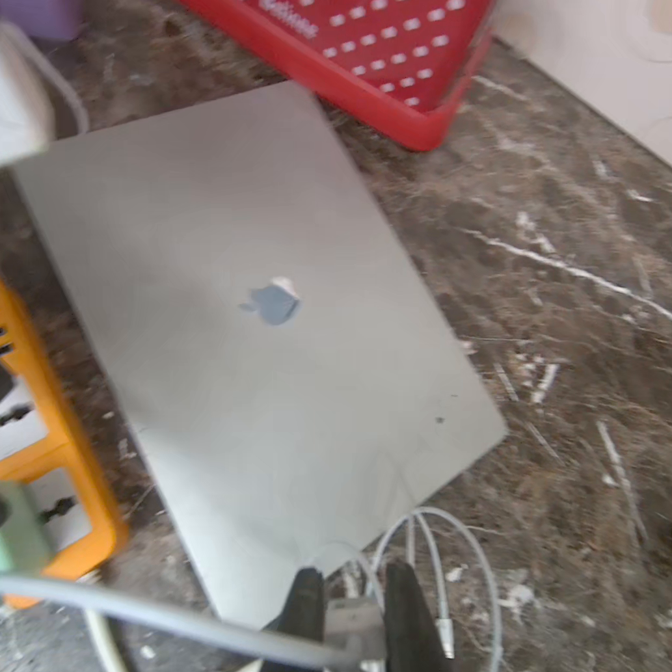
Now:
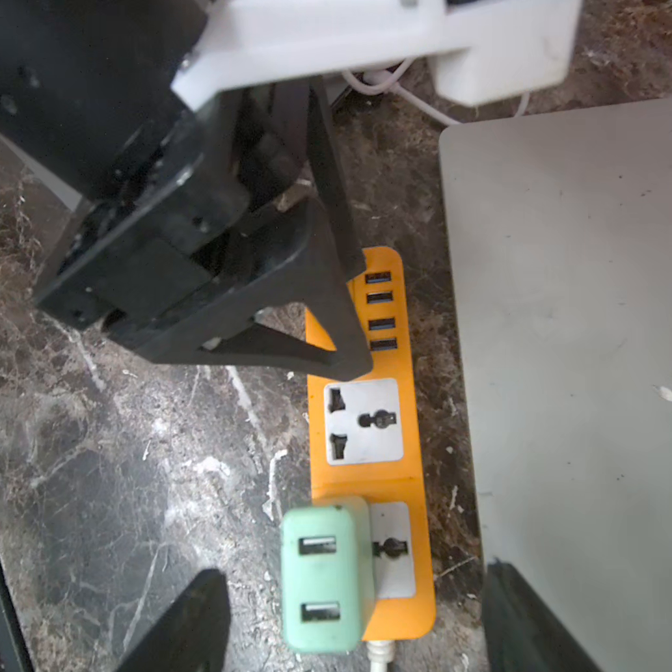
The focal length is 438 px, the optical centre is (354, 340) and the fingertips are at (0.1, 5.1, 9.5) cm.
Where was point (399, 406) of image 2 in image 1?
[32, 394]
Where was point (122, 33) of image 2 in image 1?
out of view
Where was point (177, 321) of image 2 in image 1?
out of view
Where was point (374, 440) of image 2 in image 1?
[15, 432]
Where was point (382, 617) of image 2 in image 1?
[64, 561]
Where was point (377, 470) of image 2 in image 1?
[26, 455]
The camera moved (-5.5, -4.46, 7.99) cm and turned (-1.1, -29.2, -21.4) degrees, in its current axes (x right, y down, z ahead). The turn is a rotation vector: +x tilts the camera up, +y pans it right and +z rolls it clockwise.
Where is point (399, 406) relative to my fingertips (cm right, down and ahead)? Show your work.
Same point in image 1: (32, 394)
Lens distortion: small
Without the rotation = (32, 394) rotated by (1.1, 29.2, 21.4) degrees = (299, 315)
Shift in x = 299 - 399 = -100 px
Pixels from centre = 299 - 354 = -55 px
Depth = (focal length * move right - pixels from centre * move ahead) / shift = (438 * (-5.5) - (-55) * 7.99) / (-100) = (-2409 - (-439.45)) / (-100) = -1969.55 / (-100) = 19.7 cm
Right of the camera ≈ 2.1 cm
Down from the camera ≈ 2.8 cm
Offset = (right, down, depth) - fingertips = (2.1, 2.8, 19.7) - (0.1, 5.1, 9.5) = (2.0, -2.3, 10.2) cm
Would the fingertips close on that exact spot? no
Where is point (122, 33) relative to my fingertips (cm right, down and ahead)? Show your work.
Same point in image 1: out of view, so can't triangulate
Depth ≈ 9.3 cm
Right of the camera ≈ -4.9 cm
Down from the camera ≈ -6.1 cm
Offset = (right, down, depth) - fingertips = (-4.9, -6.1, 9.3) - (0.1, 5.1, 9.5) = (-5.0, -11.2, -0.2) cm
Would the fingertips close on that exact spot? no
